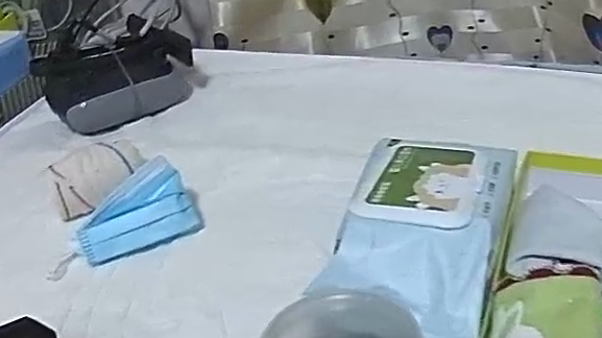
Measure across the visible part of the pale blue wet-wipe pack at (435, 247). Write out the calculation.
True size ~ 7.6 cm
Opposite edges: (342, 227), (491, 259)
Size in the image = sqrt((491 - 342)**2 + (259 - 227)**2) = 152 px
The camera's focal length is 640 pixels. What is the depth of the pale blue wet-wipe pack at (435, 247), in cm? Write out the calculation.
Distance = focal length * true size / size in the image = 640 * 7.6 / 152 = 32.0 cm
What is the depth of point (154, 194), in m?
0.43
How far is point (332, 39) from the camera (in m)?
0.82
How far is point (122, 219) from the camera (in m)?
0.42
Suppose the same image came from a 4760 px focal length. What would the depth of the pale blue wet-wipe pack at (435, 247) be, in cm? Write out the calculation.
Distance = focal length * true size / size in the image = 4760 * 7.6 / 152 = 238.0 cm
